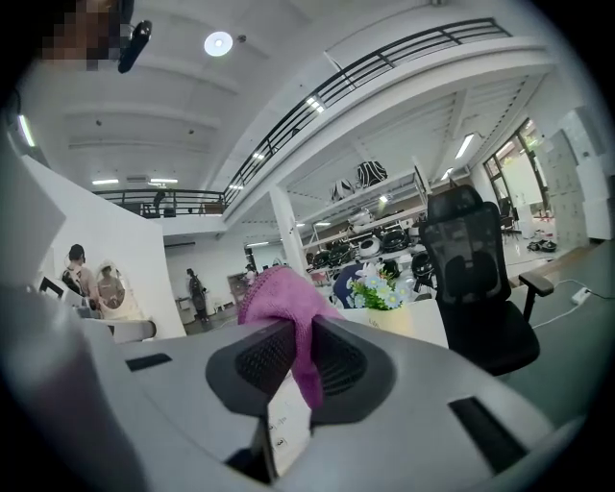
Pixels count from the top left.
In this image, the depth of pixel 285,166 is roughly 230 cm.
Of pixel 220,209 and pixel 428,189, the camera is closer to pixel 428,189.
Going straight from pixel 282,127 to pixel 371,311 covers 353 cm.
From the lens, pixel 190,326 is about 306 cm away.
Pixel 371,311 is at a depth of 34 cm.
